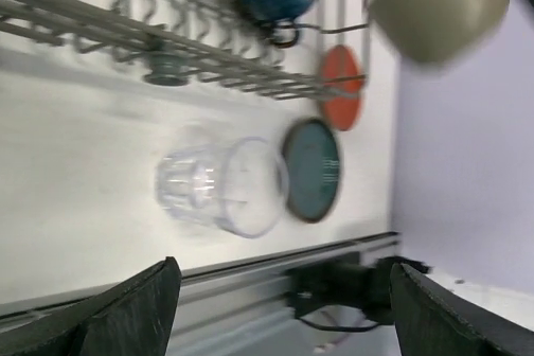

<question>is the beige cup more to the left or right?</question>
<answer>right</answer>
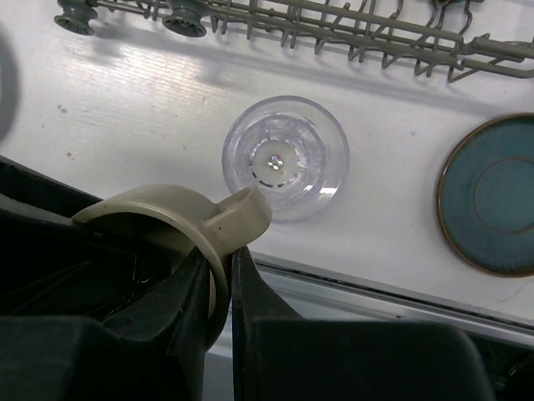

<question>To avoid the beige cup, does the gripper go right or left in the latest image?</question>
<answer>right</answer>
